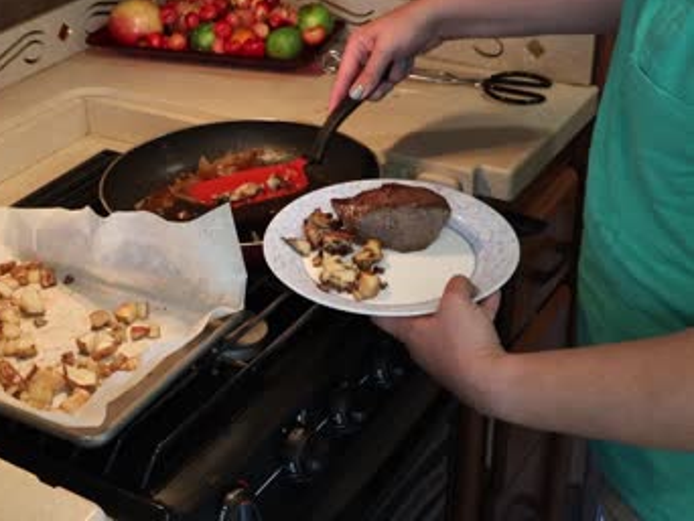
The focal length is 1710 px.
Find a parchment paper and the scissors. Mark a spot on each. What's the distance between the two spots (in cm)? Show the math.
Parchment paper: at (100, 280), depth ≈ 171.5 cm
Scissors: at (492, 84), depth ≈ 205.9 cm
Difference in the image plane ≈ 50.3 cm
Depth difference = 205.9 − 171.5 = 34.4 cm
Distance = √(difference in the image plane² + depth difference²) = √(50.3² + 34.4²) = 60.9 cm
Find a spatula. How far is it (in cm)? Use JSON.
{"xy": [272, 173], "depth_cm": 186.6}
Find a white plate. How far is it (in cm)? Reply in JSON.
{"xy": [402, 272], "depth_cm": 166.6}
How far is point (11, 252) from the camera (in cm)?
176.7
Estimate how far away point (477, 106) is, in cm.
202.2
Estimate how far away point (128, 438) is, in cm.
150.1
